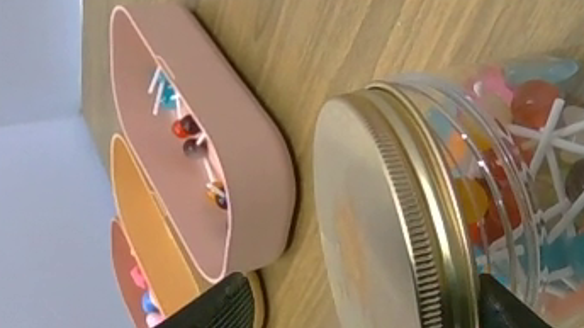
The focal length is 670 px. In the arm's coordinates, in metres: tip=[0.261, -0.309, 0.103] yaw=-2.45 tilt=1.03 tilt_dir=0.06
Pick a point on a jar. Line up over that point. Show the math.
Jar: pixel (511, 170)
Spot straight below the gripper: (383, 278)
Gap right in the image ≈ 0.008 m
Gap up in the image ≈ 0.022 m
Image right, in the arm's axes = (cos(yaw), sin(yaw)) = (cos(-2.45), sin(-2.45)) = (-0.770, -0.638)
Image up, in the arm's axes = (-sin(yaw), cos(yaw)) = (0.638, -0.770)
Move = gap right · image right + gap up · image up = 0.008 · (-0.770, -0.638) + 0.022 · (0.638, -0.770) = (0.008, -0.022) m
Goal = tip + move = (0.261, -0.309) + (0.008, -0.022) = (0.269, -0.331) m
Distance to move = √(0.008² + (-0.022)²) = 0.023 m
Lined up already (within 0.02 m)? 0.023 ≥ 0.02, so no
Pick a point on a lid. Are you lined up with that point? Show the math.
Lid: pixel (394, 245)
Spot straight below the gripper: (383, 278)
Gap right in the image ≈ 0.007 m
Gap up in the image ≈ 0.011 m
Image right, in the arm's axes = (cos(yaw), sin(yaw)) = (cos(-2.45), sin(-2.45)) = (-0.770, -0.638)
Image up, in the arm's axes = (-sin(yaw), cos(yaw)) = (0.638, -0.770)
Move = gap right · image right + gap up · image up = 0.007 · (-0.770, -0.638) + 0.011 · (0.638, -0.770) = (0.002, -0.013) m
Goal = tip + move = (0.261, -0.309) + (0.002, -0.013) = (0.263, -0.322) m
Distance to move = √(0.002² + (-0.013)²) = 0.013 m
Lined up (within 0.02 m)? 0.013 < 0.02, so yes
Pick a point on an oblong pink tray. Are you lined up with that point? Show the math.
Oblong pink tray: pixel (162, 34)
Spot straight below the gripper: (383, 278)
Gap right in the image ≈ -0.284 m
Gap up in the image ≈ 0.030 m
Image right, in the arm's axes = (cos(yaw), sin(yaw)) = (cos(-2.45), sin(-2.45)) = (-0.770, -0.638)
Image up, in the arm's axes = (-sin(yaw), cos(yaw)) = (0.638, -0.770)
Move = gap right · image right + gap up · image up = -0.284 · (-0.770, -0.638) + 0.030 · (0.638, -0.770) = (0.238, 0.158) m
Goal = tip + move = (0.261, -0.309) + (0.238, 0.158) = (0.499, -0.151) m
Distance to move = √(0.238² + 0.158²) = 0.286 m
Lined up (within 0.02 m)? 0.286 ≥ 0.02, so no
